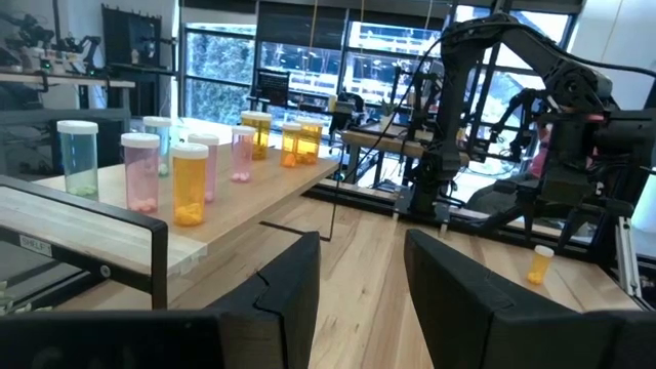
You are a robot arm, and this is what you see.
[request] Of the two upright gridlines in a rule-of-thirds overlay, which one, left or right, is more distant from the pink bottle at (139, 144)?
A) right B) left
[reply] A)
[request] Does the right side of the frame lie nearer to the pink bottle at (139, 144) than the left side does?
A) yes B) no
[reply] B)
